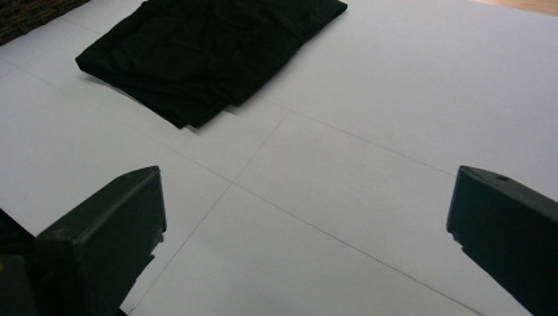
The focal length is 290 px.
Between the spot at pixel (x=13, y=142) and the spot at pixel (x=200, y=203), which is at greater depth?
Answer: the spot at pixel (x=13, y=142)
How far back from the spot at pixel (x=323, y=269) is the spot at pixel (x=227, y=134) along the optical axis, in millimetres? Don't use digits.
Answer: seventy millimetres
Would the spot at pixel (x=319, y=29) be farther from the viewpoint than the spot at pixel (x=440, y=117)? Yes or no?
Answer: yes
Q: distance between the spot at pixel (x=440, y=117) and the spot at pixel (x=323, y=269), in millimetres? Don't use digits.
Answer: one hundred eighty-one millimetres
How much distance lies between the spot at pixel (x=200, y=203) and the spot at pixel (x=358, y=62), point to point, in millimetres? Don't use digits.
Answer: two hundred twenty-six millimetres
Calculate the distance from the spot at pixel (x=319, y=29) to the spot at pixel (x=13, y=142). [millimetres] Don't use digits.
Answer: three hundred thirty-four millimetres
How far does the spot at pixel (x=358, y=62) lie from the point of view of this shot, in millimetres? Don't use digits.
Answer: three hundred sixteen millimetres
